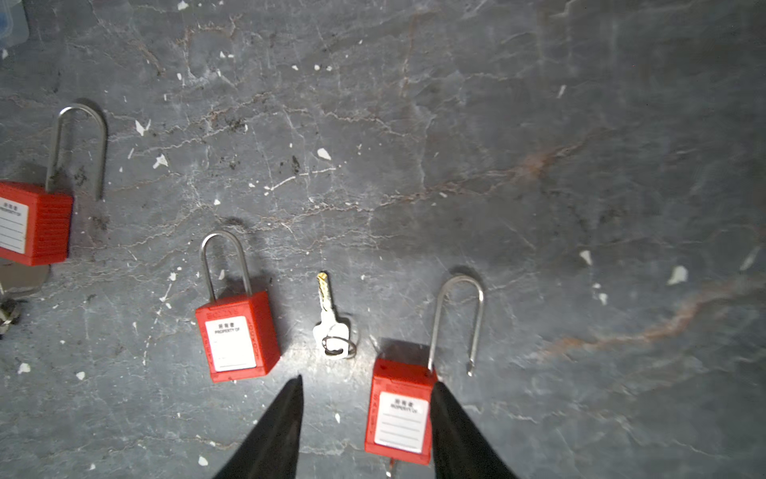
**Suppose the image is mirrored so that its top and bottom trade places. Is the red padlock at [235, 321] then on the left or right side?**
Left.

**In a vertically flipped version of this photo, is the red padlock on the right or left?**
Left.

